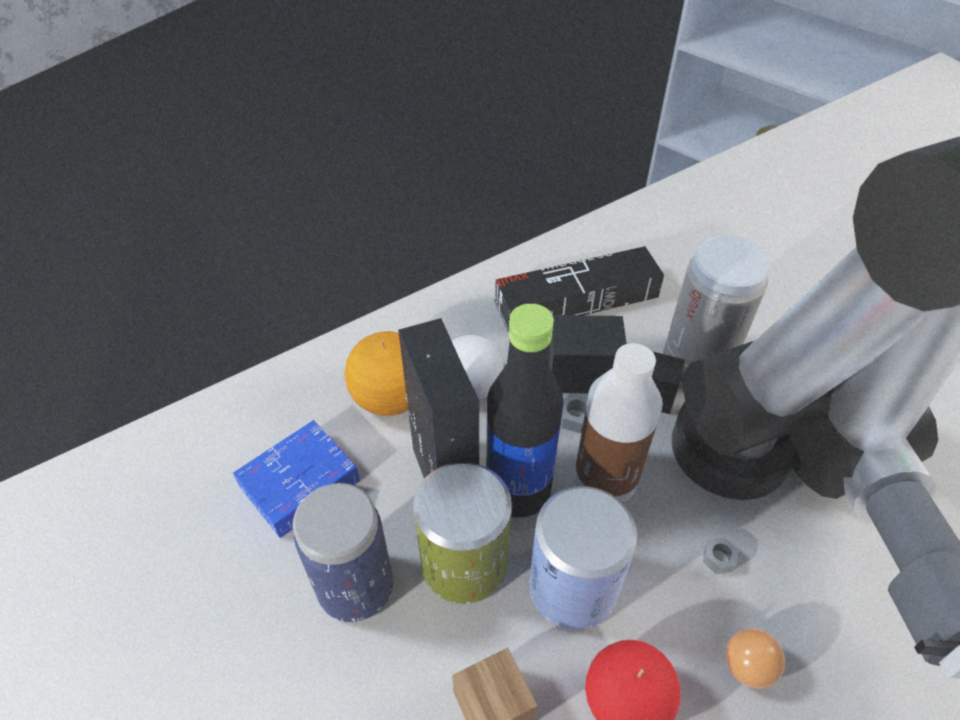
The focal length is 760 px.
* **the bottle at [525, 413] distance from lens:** 57.1 cm
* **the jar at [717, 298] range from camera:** 68.0 cm
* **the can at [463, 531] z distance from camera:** 55.8 cm
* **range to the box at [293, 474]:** 68.4 cm
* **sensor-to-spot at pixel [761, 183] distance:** 98.9 cm
